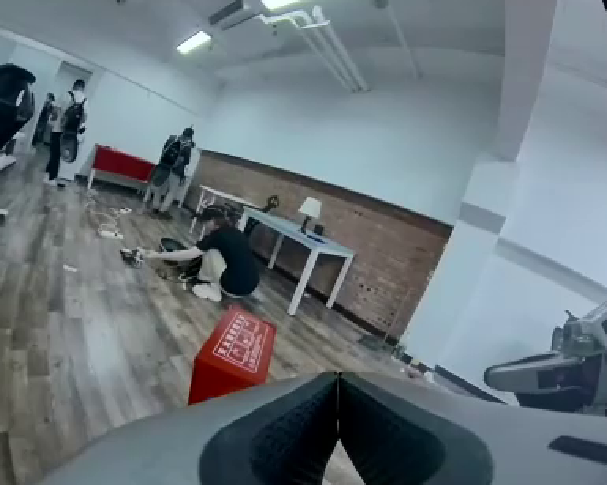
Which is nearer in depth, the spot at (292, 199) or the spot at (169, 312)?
The spot at (169, 312).
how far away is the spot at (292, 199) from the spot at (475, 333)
Roughly 2.85 m.
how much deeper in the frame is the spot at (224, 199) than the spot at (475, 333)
Roughly 1.69 m.
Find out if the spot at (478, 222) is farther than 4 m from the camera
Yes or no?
No.
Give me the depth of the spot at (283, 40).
Roughly 2.50 m.
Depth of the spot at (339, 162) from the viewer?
Roughly 2.96 m.
